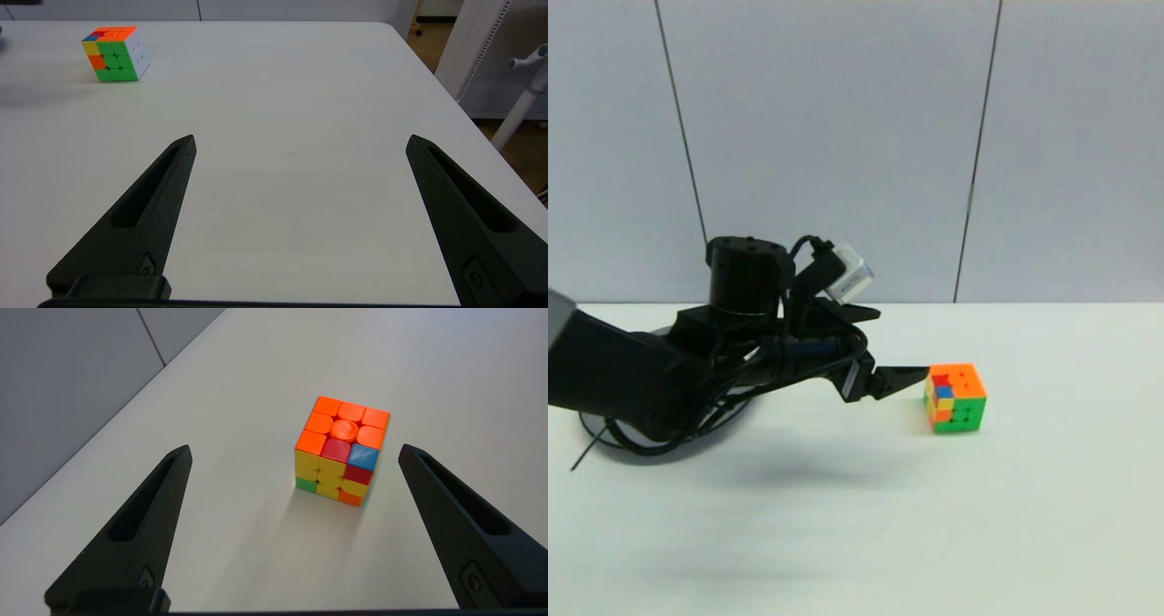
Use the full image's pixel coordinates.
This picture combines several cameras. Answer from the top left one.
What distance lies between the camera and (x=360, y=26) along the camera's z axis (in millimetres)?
542

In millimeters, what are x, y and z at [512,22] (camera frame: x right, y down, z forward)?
(866, -487, 1005)

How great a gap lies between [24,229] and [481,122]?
1.80m

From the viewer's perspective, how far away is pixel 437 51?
213.0 cm

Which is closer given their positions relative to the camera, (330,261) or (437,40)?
(330,261)

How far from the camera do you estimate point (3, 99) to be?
0.38 metres

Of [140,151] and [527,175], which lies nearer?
[140,151]

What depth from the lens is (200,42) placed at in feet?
1.64

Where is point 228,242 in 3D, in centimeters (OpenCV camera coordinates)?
(-4.3, 8.0, 25.3)

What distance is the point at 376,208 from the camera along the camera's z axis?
0.900 ft

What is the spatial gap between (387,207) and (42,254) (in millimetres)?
323

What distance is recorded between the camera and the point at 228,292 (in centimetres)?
22.8

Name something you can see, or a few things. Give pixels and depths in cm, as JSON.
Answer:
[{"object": "cube", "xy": [114, 53], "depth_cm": 37.3}]

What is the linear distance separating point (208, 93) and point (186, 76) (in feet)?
0.20

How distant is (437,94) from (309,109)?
0.19m

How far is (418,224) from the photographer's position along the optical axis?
26.4 cm

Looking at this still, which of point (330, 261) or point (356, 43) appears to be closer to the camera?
point (330, 261)

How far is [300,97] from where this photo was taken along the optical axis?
38.2 centimetres
